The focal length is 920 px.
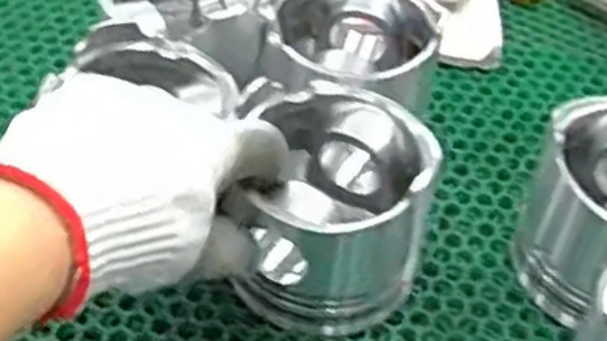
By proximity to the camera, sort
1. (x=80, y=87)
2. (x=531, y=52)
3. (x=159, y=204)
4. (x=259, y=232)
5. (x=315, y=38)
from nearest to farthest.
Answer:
1. (x=159, y=204)
2. (x=80, y=87)
3. (x=259, y=232)
4. (x=315, y=38)
5. (x=531, y=52)

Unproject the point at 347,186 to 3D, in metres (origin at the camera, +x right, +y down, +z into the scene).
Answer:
(0.021, 0.007, 0.439)

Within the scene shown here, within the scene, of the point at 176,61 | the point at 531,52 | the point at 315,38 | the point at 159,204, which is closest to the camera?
the point at 159,204

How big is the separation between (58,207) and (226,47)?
20.9 cm

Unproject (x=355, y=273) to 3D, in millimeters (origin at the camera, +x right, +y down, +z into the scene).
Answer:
(24, 46, 418)

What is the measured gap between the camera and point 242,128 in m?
0.37

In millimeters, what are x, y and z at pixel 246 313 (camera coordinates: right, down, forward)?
(-27, 67, 435)

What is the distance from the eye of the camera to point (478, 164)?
51.5 centimetres

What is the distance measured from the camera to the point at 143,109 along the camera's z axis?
358 millimetres

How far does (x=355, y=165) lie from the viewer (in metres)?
0.45

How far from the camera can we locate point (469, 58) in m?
0.57

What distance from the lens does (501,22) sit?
0.61m

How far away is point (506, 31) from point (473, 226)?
179 mm

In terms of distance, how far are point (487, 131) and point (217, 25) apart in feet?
0.58

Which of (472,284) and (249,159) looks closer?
(249,159)

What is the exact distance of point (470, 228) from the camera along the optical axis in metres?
0.48

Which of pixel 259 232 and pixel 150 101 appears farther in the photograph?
pixel 259 232

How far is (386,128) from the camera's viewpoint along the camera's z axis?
1.434 feet

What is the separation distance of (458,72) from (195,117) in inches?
9.90

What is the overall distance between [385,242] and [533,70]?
22.2 cm

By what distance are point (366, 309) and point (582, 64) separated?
0.844 feet

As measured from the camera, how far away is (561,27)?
2.018ft

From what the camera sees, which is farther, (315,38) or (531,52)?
(531,52)
